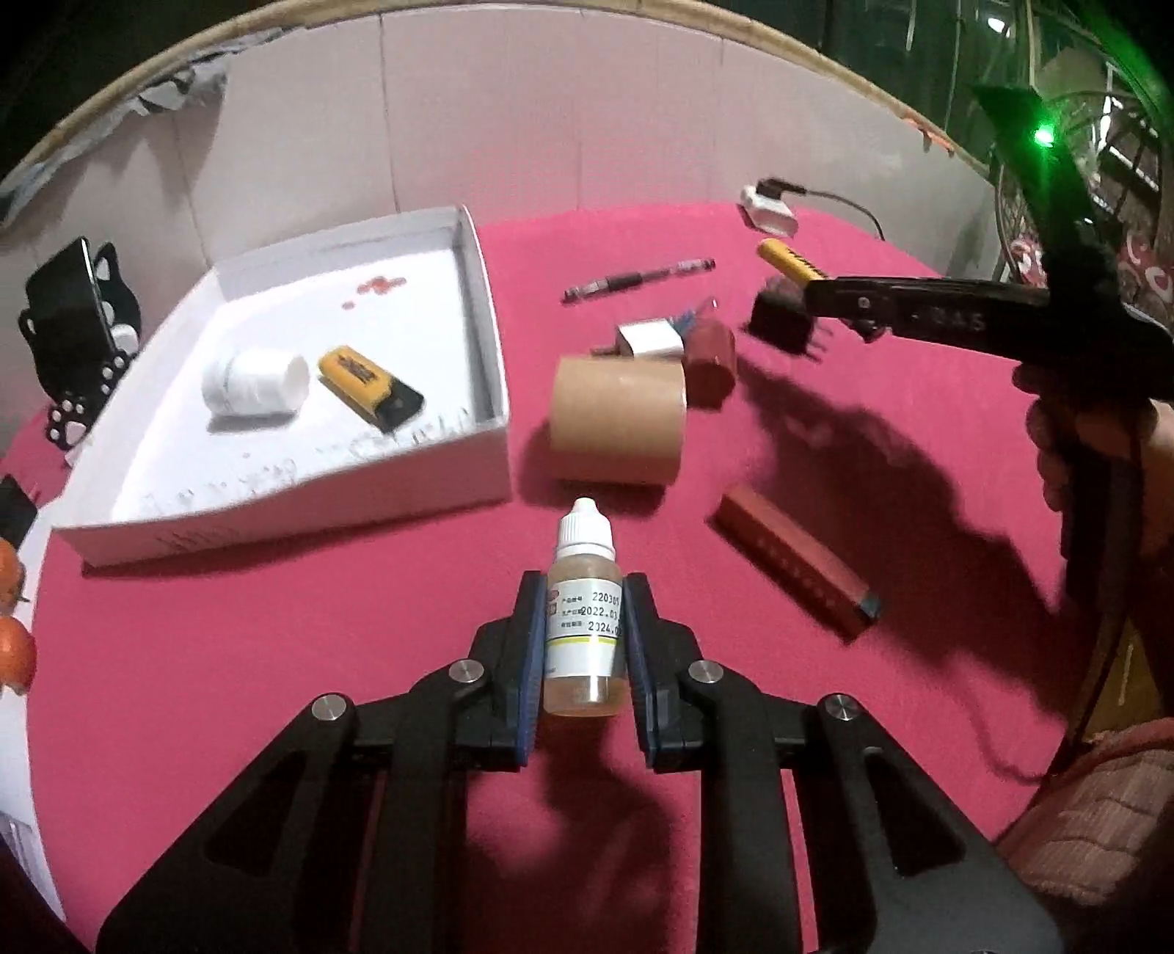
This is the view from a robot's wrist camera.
### depth from camera for the small white bottle
In cm, please. Number only.
10.0

### How much is the width of the small white bottle (cm)? Number only.
1.8

